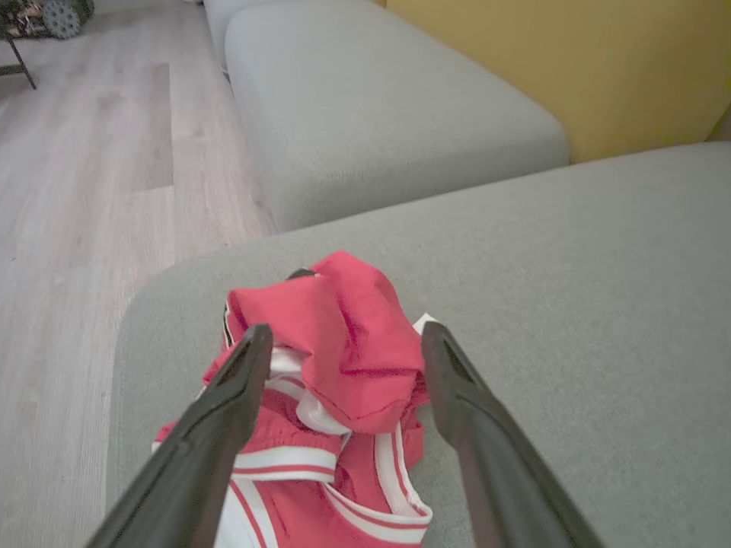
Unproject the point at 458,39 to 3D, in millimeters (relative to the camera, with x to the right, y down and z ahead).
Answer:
(249, -630, 1034)

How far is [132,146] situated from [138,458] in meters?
1.356

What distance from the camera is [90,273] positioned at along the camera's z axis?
91.1cm

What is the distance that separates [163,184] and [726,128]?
1405 millimetres

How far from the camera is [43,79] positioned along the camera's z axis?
68.37 inches

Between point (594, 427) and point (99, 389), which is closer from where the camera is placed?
point (594, 427)

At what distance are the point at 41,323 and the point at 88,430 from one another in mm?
322

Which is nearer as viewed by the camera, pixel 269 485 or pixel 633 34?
pixel 269 485

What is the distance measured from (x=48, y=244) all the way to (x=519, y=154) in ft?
3.883

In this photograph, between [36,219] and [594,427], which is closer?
[594,427]

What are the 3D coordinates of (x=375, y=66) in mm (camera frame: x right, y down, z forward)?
(24, -497, 913)

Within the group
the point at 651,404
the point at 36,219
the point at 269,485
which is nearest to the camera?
the point at 269,485

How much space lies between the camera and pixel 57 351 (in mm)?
759

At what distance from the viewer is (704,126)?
741 millimetres

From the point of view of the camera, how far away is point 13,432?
2.116ft

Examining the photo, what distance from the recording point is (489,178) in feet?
2.330

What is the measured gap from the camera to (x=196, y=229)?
103.3 cm

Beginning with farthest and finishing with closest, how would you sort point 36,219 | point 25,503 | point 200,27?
point 200,27, point 36,219, point 25,503

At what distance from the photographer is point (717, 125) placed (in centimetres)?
75.9

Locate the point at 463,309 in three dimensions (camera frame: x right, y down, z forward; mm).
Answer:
(104, 38, 411)

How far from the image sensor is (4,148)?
131.2 centimetres

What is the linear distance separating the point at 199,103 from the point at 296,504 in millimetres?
1732

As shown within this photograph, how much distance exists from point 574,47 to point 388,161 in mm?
423
